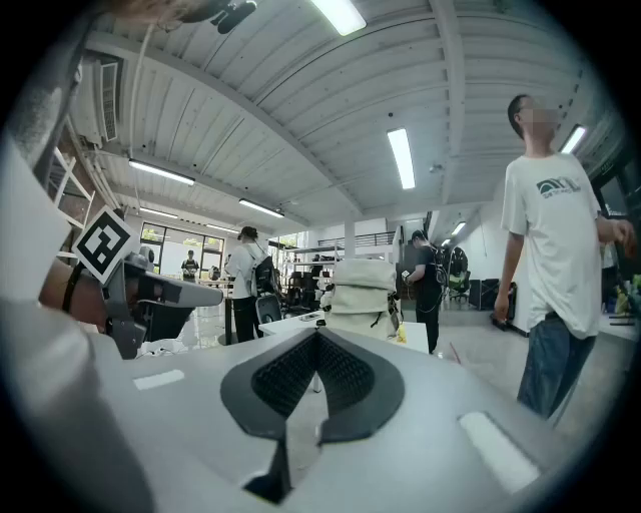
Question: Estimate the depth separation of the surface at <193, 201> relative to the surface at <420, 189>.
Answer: Roughly 1.8 feet

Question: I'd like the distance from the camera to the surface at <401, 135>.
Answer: Roughly 3.9 feet

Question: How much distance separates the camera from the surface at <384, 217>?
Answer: Roughly 11.7 feet

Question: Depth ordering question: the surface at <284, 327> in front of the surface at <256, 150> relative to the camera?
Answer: Yep

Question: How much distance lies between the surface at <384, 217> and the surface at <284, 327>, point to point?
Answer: Roughly 11.8 feet

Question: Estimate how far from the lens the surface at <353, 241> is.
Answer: Roughly 12.8 feet

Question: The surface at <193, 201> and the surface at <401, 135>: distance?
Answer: Roughly 15.5 feet

